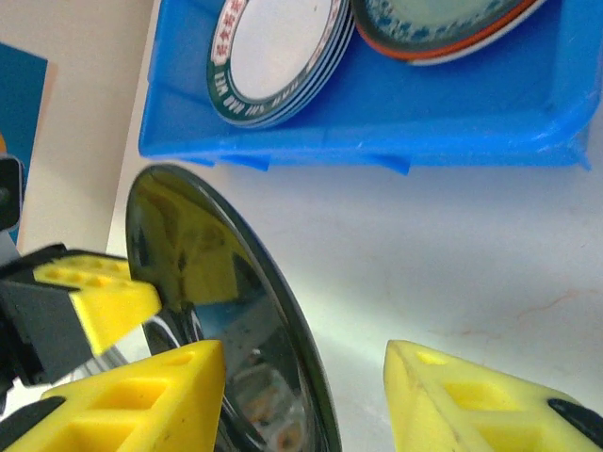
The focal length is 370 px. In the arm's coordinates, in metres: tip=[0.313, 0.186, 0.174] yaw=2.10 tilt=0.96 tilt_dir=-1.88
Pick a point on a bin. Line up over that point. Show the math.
Bin: at (377, 113)
Spot straight below the gripper: (304, 358)
Gap right in the picture ≈ -0.071 m, after correcting for the viewing angle (in raw pixels, the point is right of the landing spot)
Gap up in the picture ≈ 0.153 m
Picture right, in the arm's axes = (cos(yaw), sin(yaw)) = (cos(2.10), sin(2.10)) = (-0.505, 0.863)
Picture up, in the arm's axes = (-sin(yaw), cos(yaw)) = (-0.863, -0.505)
Move = gap right · picture right + gap up · picture up = -0.071 · (-0.505, 0.863) + 0.153 · (-0.863, -0.505) = (-0.096, -0.139) m
Target = tip + move = (0.313, 0.186) + (-0.096, -0.139) = (0.217, 0.047) m
Distance to move = √((-0.096)² + (-0.139)²) = 0.169 m
Already lined up (within 0.02 m)? 0.169 ≥ 0.02, so no
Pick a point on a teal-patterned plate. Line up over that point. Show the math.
Teal-patterned plate: at (434, 23)
Spot straight below the gripper: (304, 358)
Gap right in the picture ≈ -0.014 m, after correcting for the viewing angle (in raw pixels, the point is right of the landing spot)
Gap up in the picture ≈ 0.186 m
Picture right, in the arm's axes = (cos(yaw), sin(yaw)) = (cos(2.10), sin(2.10)) = (-0.505, 0.863)
Picture up, in the arm's axes = (-sin(yaw), cos(yaw)) = (-0.863, -0.505)
Move = gap right · picture right + gap up · picture up = -0.014 · (-0.505, 0.863) + 0.186 · (-0.863, -0.505) = (-0.153, -0.106) m
Target = tip + move = (0.313, 0.186) + (-0.153, -0.106) = (0.160, 0.080) m
Distance to move = √((-0.153)² + (-0.106)²) = 0.186 m
Already lined up (within 0.02 m)? 0.186 ≥ 0.02, so no
